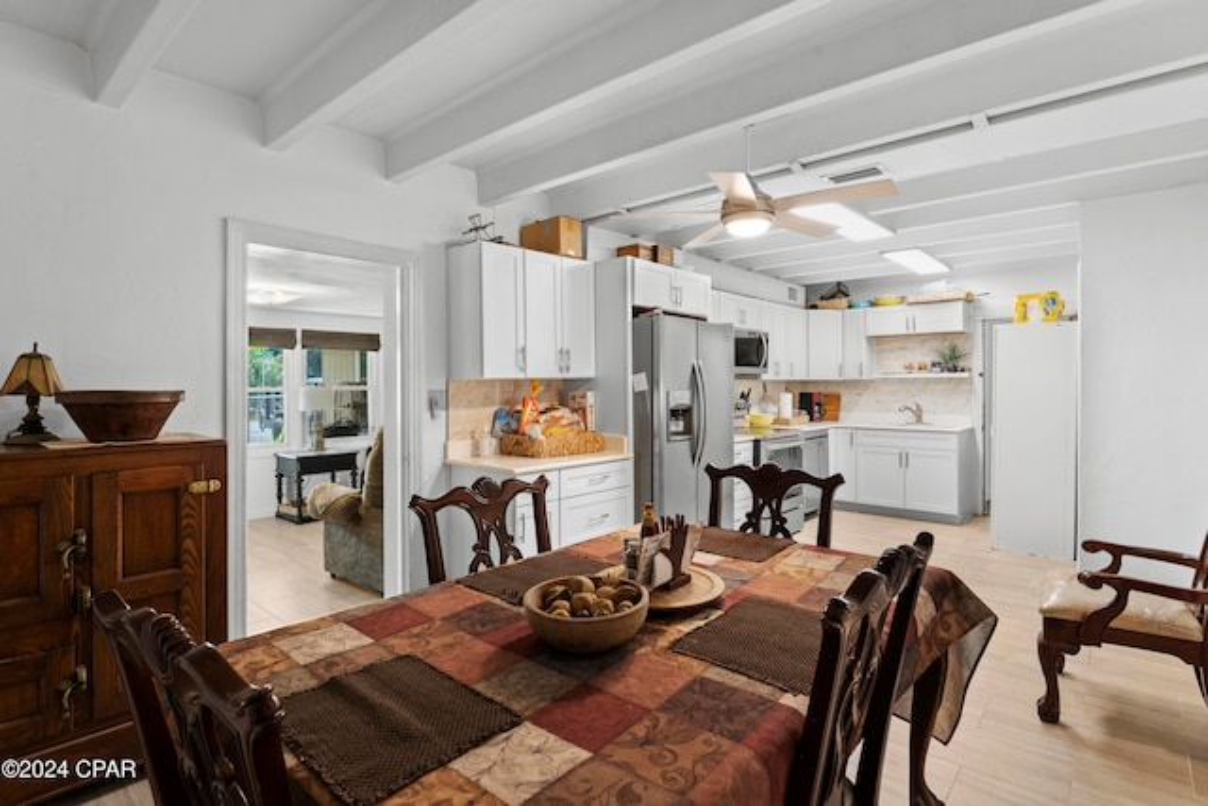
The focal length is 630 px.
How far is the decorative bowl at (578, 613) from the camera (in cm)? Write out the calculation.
Edge pixels: (526, 618), (649, 602)
True size: about 25.6 cm
Size in pixels = sqrt((649 - 526)^2 + (618 - 602)^2) = 124 px
Depth = focal length * true size / size in pixels = 630 * 25.6 / 124 = 130.1 cm
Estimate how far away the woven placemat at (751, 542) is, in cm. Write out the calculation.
Edge pixels: (701, 533), (790, 546)
True size: about 31.9 cm
Size in pixels = sqrt((790 - 701)^2 + (546 - 533)^2) = 90 px
Depth = focal length * true size / size in pixels = 630 * 31.9 / 90 = 223.3 cm
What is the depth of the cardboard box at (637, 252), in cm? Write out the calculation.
Edge pixels: (616, 248), (655, 253)
True size: about 27.9 cm
Size in pixels = sqrt((655 - 616)^2 + (253 - 248)^2) = 39 px
Depth = focal length * true size / size in pixels = 630 * 27.9 / 39 = 450.7 cm
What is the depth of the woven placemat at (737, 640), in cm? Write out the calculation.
Edge pixels: (673, 642), (812, 684)
True size: about 31.9 cm
Size in pixels = sqrt((812 - 673)^2 + (684 - 642)^2) = 145 px
Depth = focal length * true size / size in pixels = 630 * 31.9 / 145 = 138.6 cm
